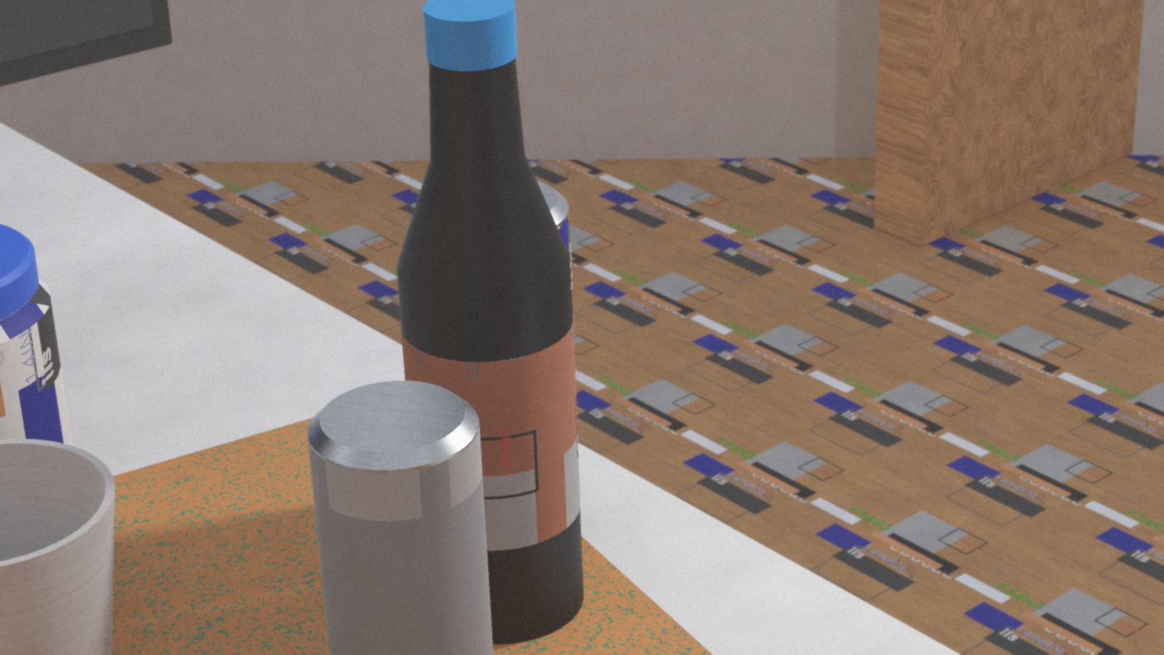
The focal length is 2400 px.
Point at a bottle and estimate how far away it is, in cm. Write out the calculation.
Location: (497, 315)
Endpoints: (400, 325), (572, 317)
Span in the image = √((572 - 400)² + (325 - 317)²) = 172 px
True span ≈ 5.9 cm
Distance = focal length × true span / span in the image = 2400 × 5.9 / 172 = 82.3 cm
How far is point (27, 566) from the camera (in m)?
0.755
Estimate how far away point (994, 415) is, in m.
2.892
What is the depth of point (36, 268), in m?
0.837
